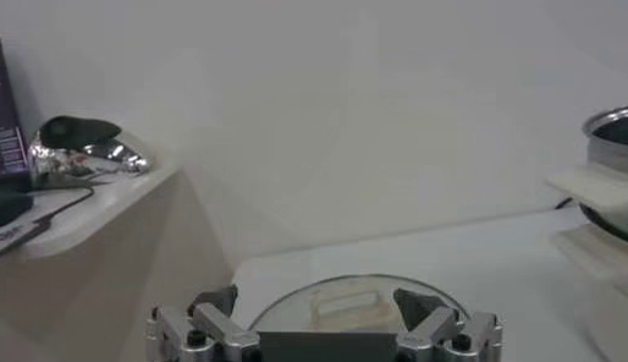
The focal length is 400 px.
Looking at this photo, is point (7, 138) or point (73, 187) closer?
point (73, 187)

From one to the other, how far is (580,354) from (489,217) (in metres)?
0.339

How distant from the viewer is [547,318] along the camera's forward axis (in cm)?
45.8

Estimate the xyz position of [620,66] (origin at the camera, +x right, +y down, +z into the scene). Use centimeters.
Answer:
(48.3, -18.0, 65.0)

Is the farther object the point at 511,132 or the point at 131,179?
the point at 511,132

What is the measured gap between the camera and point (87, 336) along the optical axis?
2.648 feet

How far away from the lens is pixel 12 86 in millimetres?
677

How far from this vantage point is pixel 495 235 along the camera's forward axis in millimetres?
662

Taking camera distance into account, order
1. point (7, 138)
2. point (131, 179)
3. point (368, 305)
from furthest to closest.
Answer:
point (7, 138) > point (131, 179) > point (368, 305)

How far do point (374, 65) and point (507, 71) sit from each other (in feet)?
0.701

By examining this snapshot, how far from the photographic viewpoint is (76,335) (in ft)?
2.650

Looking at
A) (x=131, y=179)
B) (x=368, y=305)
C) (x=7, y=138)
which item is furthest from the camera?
(x=7, y=138)

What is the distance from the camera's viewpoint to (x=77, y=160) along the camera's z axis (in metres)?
0.626

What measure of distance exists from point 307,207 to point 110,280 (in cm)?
41.9

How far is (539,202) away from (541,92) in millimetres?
189

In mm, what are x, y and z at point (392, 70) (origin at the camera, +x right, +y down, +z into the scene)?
(127, -178, 661)

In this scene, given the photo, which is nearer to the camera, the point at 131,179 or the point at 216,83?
the point at 131,179

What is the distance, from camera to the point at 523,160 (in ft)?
2.277

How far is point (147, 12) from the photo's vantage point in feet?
2.112

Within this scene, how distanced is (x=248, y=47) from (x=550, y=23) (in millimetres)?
473

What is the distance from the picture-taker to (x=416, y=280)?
57.3 cm

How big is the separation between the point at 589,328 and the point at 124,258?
0.738 m

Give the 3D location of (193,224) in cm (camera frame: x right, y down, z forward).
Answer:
(-22.4, 8.1, 73.7)
